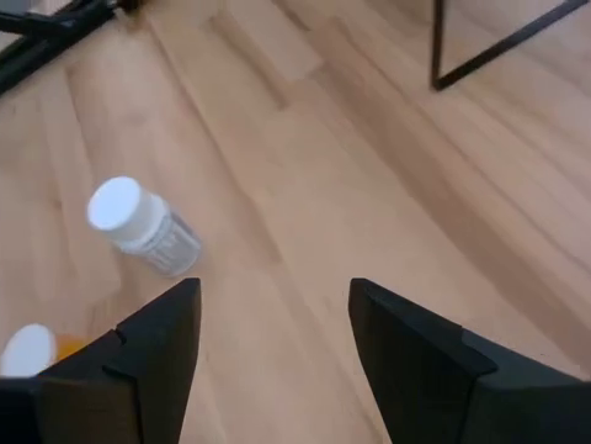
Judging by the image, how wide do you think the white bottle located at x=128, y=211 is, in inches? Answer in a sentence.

The estimated width of the white bottle located at x=128, y=211 is 2 in.

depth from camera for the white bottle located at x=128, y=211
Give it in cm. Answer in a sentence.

The white bottle located at x=128, y=211 appears at a camera distance of 28 cm.

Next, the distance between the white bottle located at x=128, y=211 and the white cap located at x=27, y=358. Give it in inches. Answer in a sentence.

From the white bottle located at x=128, y=211 to the white cap located at x=27, y=358 it is 5 in.

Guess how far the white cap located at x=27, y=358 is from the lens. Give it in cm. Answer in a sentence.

The range from the camera to the white cap located at x=27, y=358 is 29 cm.

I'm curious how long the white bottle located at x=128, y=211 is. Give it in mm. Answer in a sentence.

The real-world length of the white bottle located at x=128, y=211 comes to approximately 99 mm.

